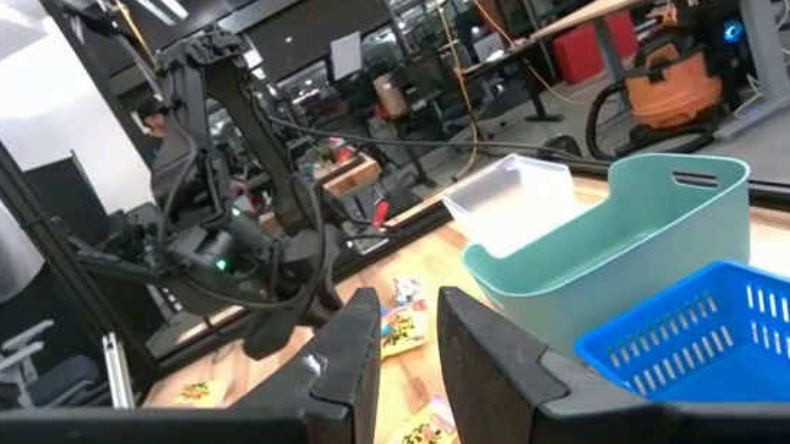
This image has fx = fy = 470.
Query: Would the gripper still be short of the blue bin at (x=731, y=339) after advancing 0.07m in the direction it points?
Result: yes
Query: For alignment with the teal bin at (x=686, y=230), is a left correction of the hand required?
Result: no
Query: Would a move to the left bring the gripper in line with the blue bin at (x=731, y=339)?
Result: no
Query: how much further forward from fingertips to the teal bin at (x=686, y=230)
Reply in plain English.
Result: Approximately 0.197m.
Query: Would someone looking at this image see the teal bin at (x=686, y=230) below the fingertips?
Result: No.
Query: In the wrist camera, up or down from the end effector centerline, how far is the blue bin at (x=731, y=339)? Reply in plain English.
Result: 0.107m down in the tool frame.
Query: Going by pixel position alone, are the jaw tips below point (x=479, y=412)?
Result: No.
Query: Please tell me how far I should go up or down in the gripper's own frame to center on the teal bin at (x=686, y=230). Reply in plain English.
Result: The gripper should go 0.051m down.
